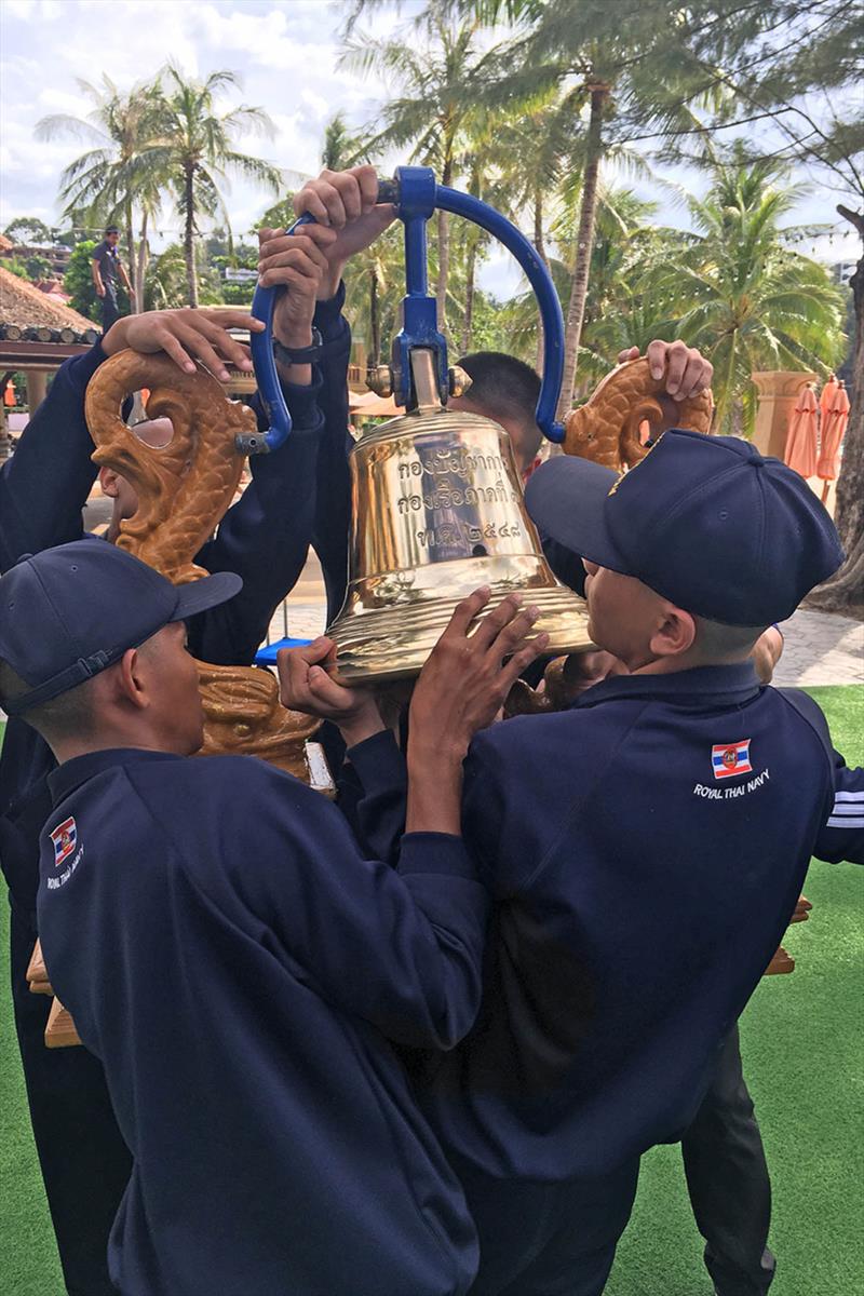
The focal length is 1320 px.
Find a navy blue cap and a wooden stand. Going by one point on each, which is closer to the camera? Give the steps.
Navy blue cap: at (696, 526), depth ≈ 115.9 cm
Wooden stand: at (57, 1011), depth ≈ 134.2 cm
Comparison: 115.9 < 134.2
Answer: navy blue cap
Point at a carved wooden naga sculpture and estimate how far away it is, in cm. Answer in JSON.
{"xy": [173, 549], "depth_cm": 140.1}
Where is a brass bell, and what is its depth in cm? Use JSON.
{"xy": [437, 538], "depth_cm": 136.1}
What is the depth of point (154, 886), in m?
1.060
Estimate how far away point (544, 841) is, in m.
1.132
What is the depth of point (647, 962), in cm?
116.2
